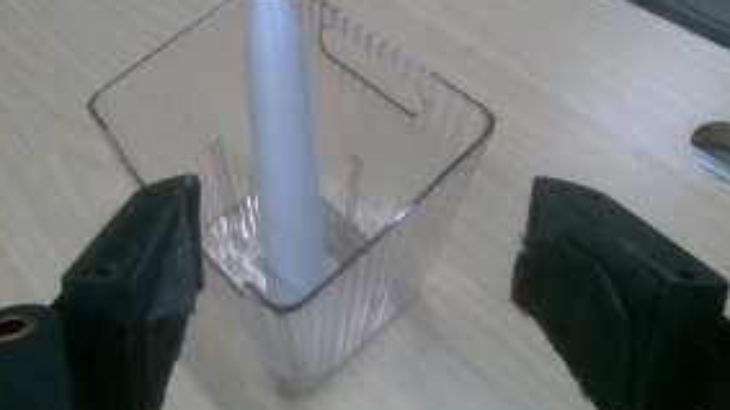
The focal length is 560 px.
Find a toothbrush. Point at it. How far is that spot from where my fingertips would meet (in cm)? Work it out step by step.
Where the fingertips would meet: pixel (355, 207), depth ~ 11.2 cm
Toothbrush: pixel (282, 125), depth ~ 20.8 cm
Forward = object depth - fingertip depth = 20.8 - 11.2 = 9.6 cm
Right of the fingertips ~ -1.9 cm
Down from the fingertips ~ -2.5 cm
Distance = sqrt(forward**2 + right**2 + down**2) = sqrt(9.6**2 + (-1.9)**2 + (-2.5)**2) = 10.1 cm
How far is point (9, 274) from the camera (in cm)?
27.2
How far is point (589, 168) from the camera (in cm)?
30.8
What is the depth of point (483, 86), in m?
0.347
